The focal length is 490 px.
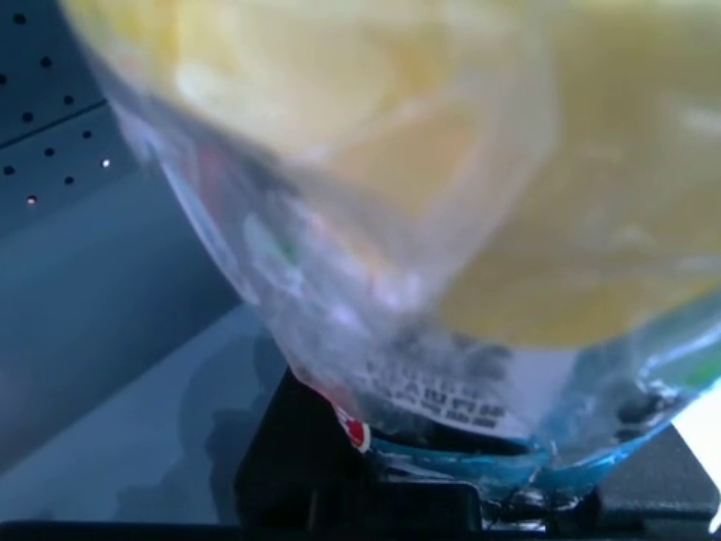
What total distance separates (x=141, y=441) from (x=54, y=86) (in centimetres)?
21.4

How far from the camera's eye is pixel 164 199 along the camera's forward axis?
348 millimetres

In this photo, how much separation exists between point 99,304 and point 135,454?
9.5cm

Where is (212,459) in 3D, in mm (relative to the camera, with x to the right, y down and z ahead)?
(-71, 91, 242)

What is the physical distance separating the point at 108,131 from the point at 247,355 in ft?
0.608

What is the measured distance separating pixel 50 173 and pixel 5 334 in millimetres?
107

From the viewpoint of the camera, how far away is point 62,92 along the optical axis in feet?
1.018

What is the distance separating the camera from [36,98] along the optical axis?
30.3 centimetres

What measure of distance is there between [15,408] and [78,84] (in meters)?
0.191

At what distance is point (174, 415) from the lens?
254mm

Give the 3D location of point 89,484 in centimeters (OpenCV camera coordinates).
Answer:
(-12.4, 9.9, 23.5)

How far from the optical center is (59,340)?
279 mm

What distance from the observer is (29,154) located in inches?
12.40

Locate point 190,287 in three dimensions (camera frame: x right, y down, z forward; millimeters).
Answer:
(-100, 10, 301)

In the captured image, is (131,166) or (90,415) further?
(131,166)

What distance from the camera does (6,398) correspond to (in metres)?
0.259

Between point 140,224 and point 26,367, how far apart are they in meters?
0.106

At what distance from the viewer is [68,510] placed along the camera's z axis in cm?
22.9

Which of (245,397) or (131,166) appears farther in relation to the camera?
(131,166)

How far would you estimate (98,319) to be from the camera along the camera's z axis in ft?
0.943
